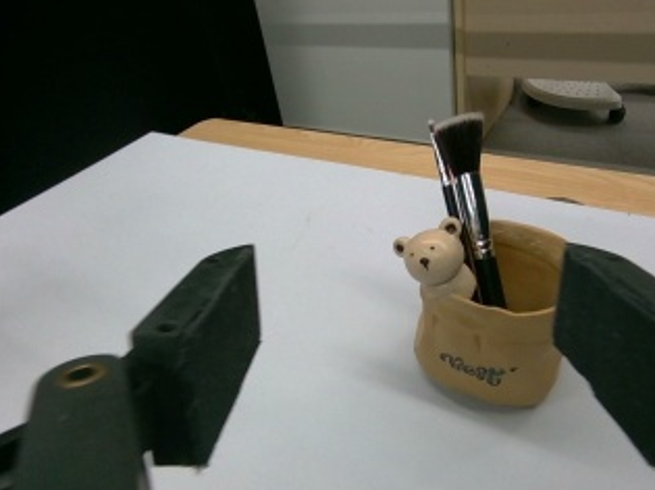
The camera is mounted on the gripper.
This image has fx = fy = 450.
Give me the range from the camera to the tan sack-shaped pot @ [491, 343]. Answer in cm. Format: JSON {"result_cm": 20.3}
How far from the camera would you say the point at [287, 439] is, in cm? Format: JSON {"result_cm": 25.0}
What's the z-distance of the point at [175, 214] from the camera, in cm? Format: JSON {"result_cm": 46.8}
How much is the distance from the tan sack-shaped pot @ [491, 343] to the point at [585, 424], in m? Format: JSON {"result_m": 0.073}
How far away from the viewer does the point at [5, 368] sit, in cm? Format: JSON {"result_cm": 34.2}
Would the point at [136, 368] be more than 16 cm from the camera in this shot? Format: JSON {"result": false}
